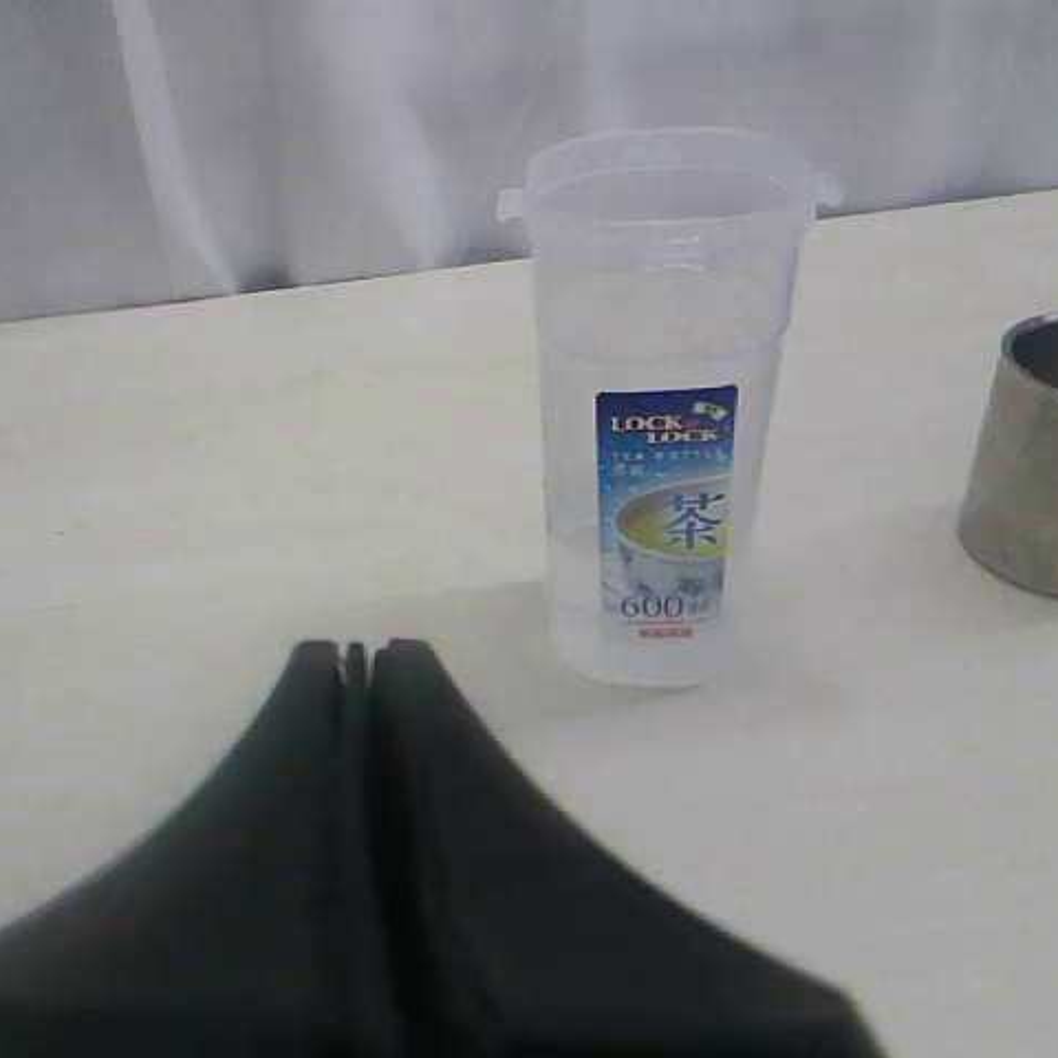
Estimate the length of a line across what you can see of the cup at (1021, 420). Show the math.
True size ~ 9.4 cm
Endpoints: (1021, 322), (1021, 589)
Size in the image = 589 - 322 = 267 px
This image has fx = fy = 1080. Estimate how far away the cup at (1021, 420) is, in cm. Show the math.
Distance from the camera = focal length * true size / size in the image = 1080 * 9.4 / 267 = 38.0 cm
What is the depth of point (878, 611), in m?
0.383
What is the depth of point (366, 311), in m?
0.634
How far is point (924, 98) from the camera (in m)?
0.651
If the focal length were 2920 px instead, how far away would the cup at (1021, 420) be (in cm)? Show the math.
Distance from the camera = focal length * true size / size in the image = 2920 * 9.4 / 267 = 102.8 cm
